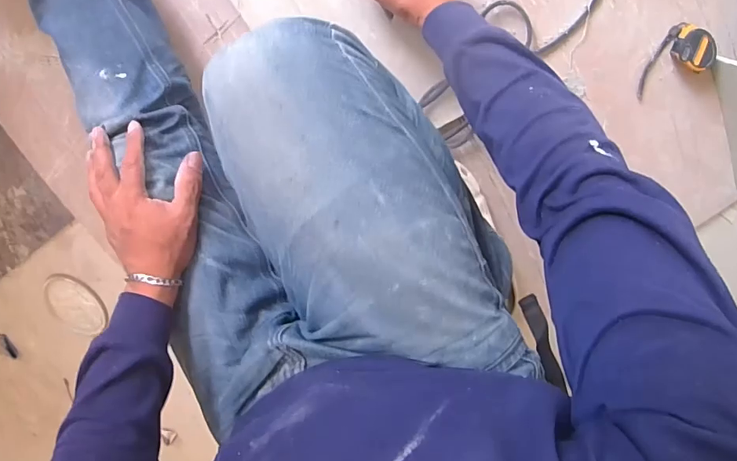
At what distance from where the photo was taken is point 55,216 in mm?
725

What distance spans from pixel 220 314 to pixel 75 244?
0.509 meters

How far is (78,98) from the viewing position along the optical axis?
1.479ft

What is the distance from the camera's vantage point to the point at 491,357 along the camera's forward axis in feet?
1.230

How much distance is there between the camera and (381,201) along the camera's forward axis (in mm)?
322

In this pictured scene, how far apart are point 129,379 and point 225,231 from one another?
164 millimetres

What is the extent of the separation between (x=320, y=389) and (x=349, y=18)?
16.76 inches

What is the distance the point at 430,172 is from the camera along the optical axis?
0.348 m

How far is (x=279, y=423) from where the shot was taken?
28.4cm

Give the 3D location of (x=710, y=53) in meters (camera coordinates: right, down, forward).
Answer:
(0.477, -0.219, 0.509)

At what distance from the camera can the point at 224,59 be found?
320 mm

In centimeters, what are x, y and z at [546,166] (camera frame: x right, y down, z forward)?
(13.7, -4.6, 35.1)

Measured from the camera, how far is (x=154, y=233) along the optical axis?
40.1cm

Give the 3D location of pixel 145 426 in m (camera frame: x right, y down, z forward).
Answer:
(-0.182, 0.171, 0.358)

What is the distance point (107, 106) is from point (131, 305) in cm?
21.6

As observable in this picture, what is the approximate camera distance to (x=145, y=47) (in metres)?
0.450
